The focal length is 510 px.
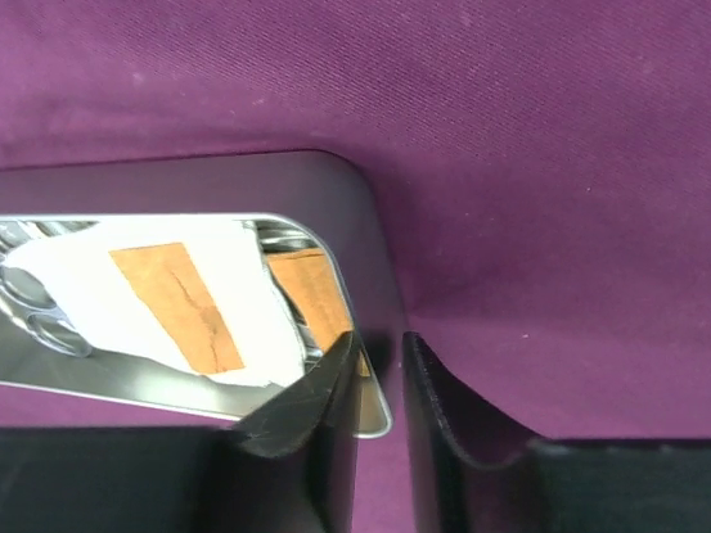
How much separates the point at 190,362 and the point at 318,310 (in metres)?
0.066

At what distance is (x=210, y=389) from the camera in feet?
0.646

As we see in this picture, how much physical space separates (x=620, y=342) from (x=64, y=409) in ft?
0.989

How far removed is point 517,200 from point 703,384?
82mm

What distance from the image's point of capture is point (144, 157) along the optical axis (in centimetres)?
15.2

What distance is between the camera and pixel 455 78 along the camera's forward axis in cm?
10.8

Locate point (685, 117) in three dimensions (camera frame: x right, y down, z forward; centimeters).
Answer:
(6.6, -3.0, 9.8)

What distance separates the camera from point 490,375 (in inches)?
6.59

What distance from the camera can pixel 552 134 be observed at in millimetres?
109

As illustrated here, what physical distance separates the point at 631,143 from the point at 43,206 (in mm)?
147

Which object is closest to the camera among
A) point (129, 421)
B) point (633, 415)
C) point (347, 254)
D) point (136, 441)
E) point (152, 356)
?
point (136, 441)

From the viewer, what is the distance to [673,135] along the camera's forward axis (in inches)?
3.96

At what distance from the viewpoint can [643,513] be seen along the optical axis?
0.096ft

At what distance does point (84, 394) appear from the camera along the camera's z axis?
0.214 metres

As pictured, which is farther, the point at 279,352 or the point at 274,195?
the point at 279,352

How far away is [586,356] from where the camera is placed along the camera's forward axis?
0.485 ft

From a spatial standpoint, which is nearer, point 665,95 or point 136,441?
point 136,441

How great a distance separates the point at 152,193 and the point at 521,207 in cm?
9.2

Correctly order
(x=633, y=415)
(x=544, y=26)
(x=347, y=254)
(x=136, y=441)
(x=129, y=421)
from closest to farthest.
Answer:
1. (x=136, y=441)
2. (x=544, y=26)
3. (x=347, y=254)
4. (x=633, y=415)
5. (x=129, y=421)

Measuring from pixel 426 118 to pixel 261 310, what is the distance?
0.256ft

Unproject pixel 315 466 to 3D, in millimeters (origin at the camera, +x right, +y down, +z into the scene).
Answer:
(-5, 25, 62)

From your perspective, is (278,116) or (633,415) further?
(633,415)

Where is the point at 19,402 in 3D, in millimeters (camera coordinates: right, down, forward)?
(-205, 84, 316)
